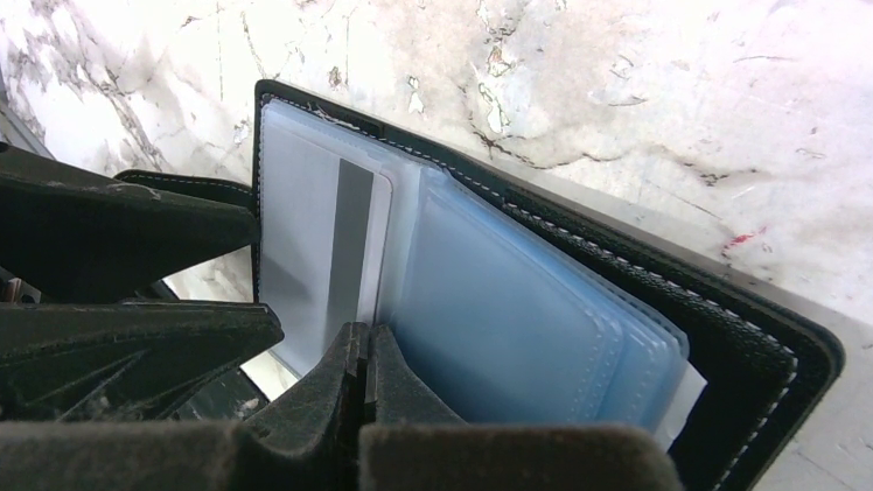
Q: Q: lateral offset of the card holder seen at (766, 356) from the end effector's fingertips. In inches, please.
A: right: 2.6
